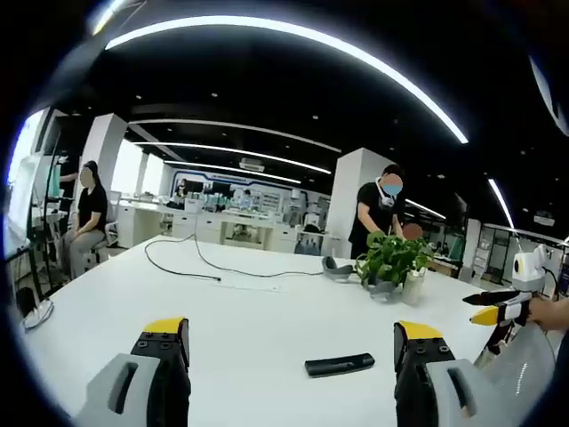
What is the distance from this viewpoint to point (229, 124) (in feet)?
9.473

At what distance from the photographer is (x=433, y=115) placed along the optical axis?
5.153 feet

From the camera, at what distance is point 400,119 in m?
1.955

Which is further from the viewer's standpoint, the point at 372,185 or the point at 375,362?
the point at 372,185

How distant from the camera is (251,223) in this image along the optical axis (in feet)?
8.797

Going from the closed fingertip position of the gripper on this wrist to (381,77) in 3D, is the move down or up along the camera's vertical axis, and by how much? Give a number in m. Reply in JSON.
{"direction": "up", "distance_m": 1.633}

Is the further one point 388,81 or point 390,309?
point 388,81

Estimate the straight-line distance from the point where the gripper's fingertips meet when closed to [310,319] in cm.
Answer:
41.2

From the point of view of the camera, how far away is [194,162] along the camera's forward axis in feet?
14.085

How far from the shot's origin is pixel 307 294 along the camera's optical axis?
653 millimetres

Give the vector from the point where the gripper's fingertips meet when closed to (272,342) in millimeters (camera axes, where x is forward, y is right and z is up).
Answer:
(231, -44, -198)

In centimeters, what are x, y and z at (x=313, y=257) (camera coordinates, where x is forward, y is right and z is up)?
(123.8, 12.9, -19.5)

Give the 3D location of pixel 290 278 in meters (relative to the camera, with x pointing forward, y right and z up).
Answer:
(0.780, -0.016, -0.215)

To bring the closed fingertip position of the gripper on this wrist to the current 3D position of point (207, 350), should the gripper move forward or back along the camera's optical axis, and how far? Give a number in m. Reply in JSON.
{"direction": "forward", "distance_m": 0.154}

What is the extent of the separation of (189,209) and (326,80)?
8.582 feet

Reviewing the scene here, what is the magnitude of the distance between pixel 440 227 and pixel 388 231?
4.164 metres

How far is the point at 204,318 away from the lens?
0.376 meters

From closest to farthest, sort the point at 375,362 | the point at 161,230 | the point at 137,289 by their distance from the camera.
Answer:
the point at 375,362, the point at 137,289, the point at 161,230

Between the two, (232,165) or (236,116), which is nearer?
(236,116)

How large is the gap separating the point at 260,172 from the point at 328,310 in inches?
171.99

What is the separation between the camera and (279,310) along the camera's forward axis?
1.656 feet

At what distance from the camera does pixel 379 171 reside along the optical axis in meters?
3.177

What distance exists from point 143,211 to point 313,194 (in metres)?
3.793

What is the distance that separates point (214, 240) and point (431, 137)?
3631 mm

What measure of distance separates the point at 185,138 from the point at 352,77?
12.438 ft

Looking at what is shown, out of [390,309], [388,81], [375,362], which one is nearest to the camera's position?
[375,362]

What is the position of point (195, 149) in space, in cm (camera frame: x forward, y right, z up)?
(392.1, -246.2, 195.2)
